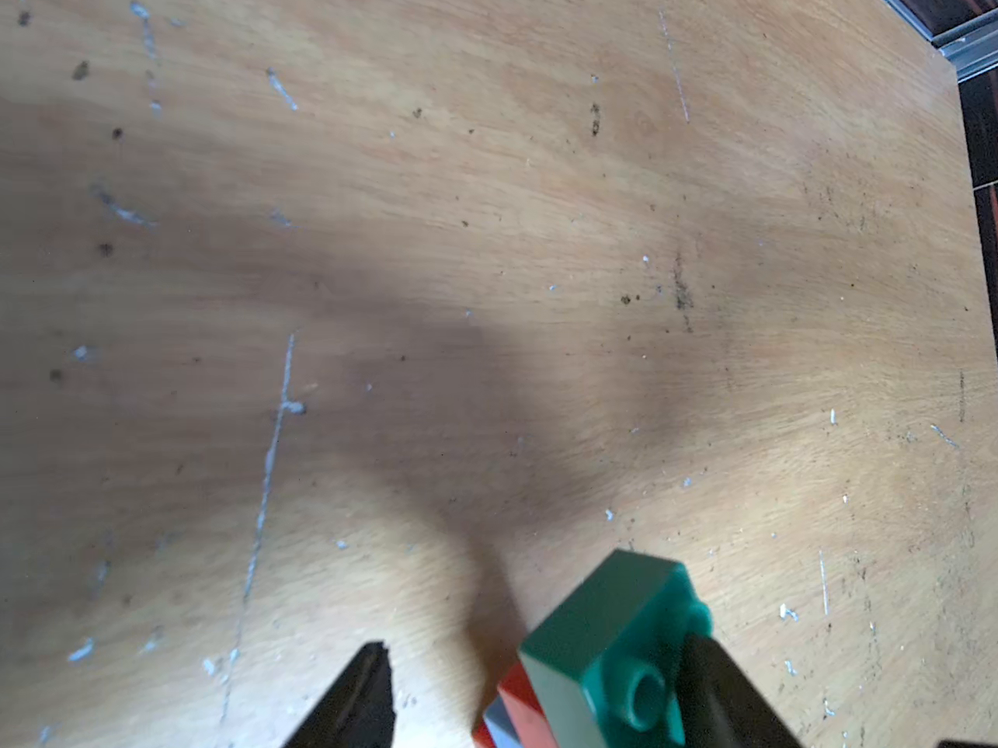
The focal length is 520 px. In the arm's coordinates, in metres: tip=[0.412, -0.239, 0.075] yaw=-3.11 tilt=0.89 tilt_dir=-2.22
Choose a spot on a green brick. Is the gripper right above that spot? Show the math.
Green brick: pixel (599, 701)
Where the gripper would land: (525, 663)
Offset right in the picture ~ 0.005 m
Offset up in the picture ~ -0.002 m
Picture right, in the arm's axes = (cos(yaw), sin(yaw)) = (cos(-3.11), sin(-3.11)) = (-1.000, -0.032)
Picture up, in the arm's axes = (-sin(yaw), cos(yaw)) = (0.032, -1.000)
Move = offset right * picture right + offset up * picture up = 0.005 * (-1.000, -0.032) + (-0.002) * (0.032, -1.000) = (-0.005, 0.002) m
Target = tip + move = (0.412, -0.239) + (-0.005, 0.002) = (0.407, -0.237) m
Length of the move = sqrt((-0.005)**2 + 0.002**2) = 0.005 m
Lined up (within 0.02 m)? 0.005 < 0.02, so yes
